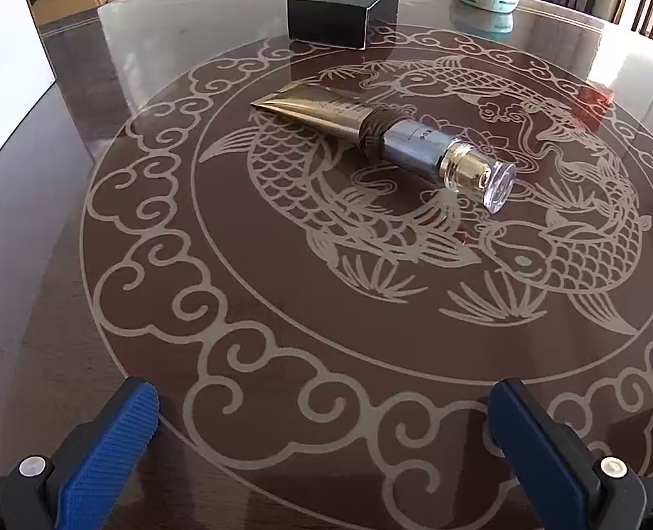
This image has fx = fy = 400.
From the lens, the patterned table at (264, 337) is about 13.3 cm away.
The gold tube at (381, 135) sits 16.3 cm from the camera.
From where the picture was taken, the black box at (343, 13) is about 23.6 cm away.
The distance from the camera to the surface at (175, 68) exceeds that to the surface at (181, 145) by 5.6 cm.
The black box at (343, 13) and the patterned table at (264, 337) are 22.7 cm apart.
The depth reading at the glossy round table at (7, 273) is 14.8 cm.
